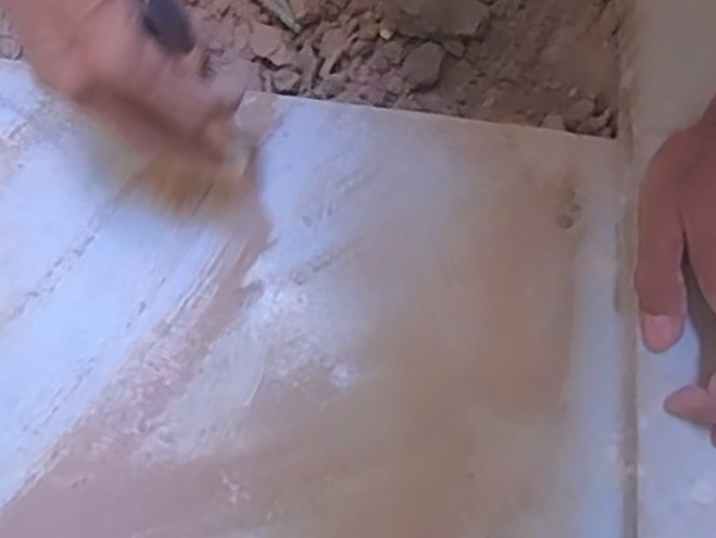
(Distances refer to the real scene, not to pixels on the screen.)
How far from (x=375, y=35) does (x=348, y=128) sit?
0.343 ft

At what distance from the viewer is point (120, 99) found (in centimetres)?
36.6

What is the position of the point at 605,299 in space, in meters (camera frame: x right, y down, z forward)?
(0.138, 0.015, 0.471)

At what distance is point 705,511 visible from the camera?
0.41 metres

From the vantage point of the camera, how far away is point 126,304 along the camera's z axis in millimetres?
463

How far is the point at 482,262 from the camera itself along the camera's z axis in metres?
0.47

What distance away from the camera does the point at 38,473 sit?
434 millimetres

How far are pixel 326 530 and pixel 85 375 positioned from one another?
15.0cm

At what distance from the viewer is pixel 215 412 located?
44.6 cm

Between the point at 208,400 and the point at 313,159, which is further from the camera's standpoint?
the point at 313,159

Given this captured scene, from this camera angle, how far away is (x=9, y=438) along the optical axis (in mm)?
439

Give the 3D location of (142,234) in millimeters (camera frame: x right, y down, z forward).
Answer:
(-125, -21, 475)

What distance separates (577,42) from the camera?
54.6cm

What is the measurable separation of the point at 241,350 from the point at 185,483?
7.2 centimetres

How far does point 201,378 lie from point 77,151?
0.16 meters

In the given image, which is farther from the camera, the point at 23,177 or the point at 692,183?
the point at 23,177

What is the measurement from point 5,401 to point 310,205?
0.641 feet

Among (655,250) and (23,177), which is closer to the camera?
(655,250)

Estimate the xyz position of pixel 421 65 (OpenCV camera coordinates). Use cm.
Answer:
(4.3, -13.9, 54.9)

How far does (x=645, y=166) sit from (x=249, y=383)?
252 mm

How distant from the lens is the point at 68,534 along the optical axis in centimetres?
42.7
